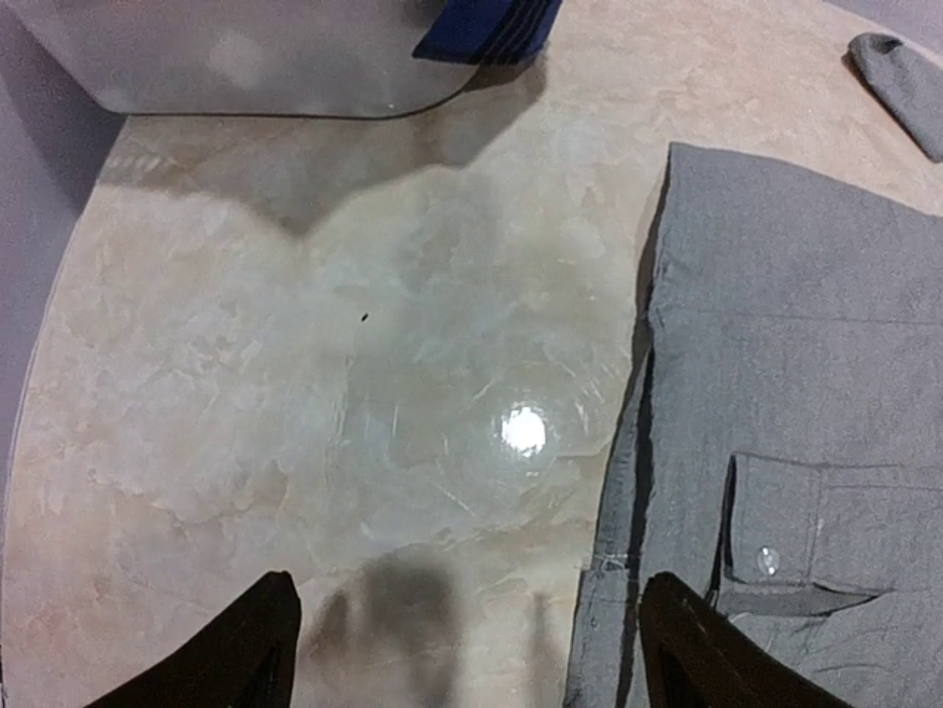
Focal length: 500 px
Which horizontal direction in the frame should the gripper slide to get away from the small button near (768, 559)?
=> left
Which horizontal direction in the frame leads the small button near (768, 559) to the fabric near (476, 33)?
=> left
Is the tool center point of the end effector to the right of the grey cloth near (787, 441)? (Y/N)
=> N
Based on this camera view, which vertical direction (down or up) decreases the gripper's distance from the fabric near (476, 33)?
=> up
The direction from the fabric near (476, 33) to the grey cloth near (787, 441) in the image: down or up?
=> down
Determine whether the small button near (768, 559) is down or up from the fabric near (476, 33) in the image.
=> down
